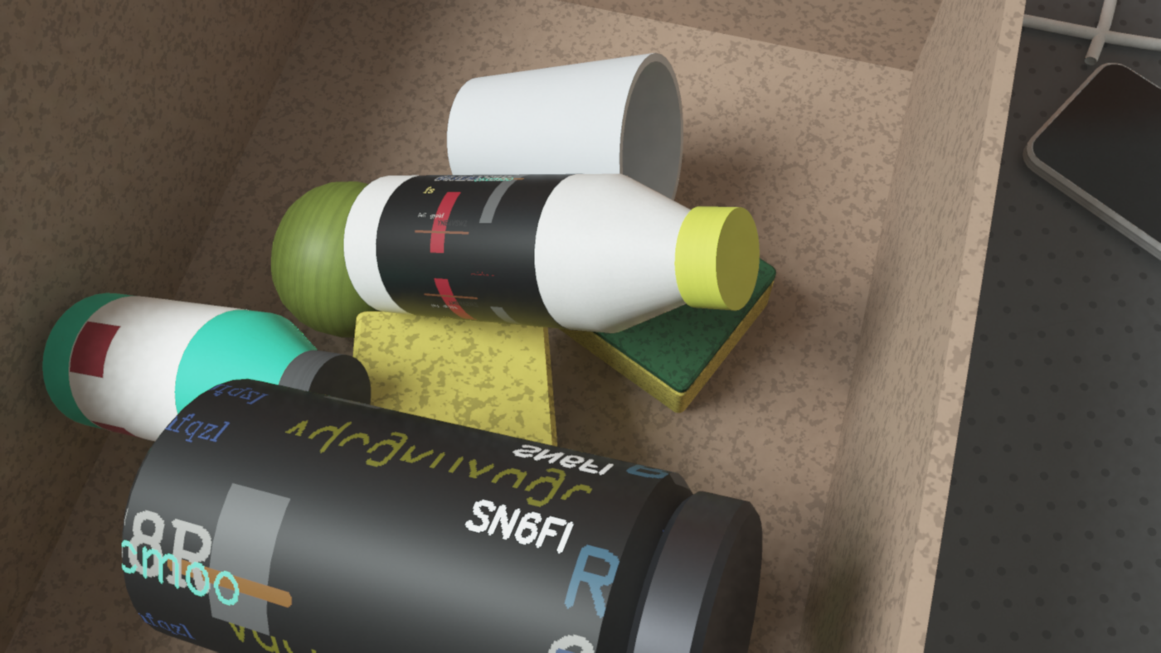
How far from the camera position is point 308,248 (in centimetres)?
38.4

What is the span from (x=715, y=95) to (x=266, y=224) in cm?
21.3

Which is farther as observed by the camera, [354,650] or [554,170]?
[554,170]

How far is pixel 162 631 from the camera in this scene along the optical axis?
26.1 cm

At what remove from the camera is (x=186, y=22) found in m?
0.407

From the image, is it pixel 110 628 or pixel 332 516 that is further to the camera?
pixel 110 628

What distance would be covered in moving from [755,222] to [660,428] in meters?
0.104

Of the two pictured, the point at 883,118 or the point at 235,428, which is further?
the point at 883,118

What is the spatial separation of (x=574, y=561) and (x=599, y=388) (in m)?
0.211

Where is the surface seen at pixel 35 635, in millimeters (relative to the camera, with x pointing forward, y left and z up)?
(394, 210, -119)

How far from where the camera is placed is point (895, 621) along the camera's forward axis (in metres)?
0.229

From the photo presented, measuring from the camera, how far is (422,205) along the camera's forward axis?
335mm

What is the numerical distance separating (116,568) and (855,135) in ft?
1.188

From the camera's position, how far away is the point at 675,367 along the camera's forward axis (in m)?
0.390

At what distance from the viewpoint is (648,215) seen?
29.9cm

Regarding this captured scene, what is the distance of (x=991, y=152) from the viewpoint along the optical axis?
0.870ft

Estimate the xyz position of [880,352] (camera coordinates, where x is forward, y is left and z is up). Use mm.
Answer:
(355, -104, -9)
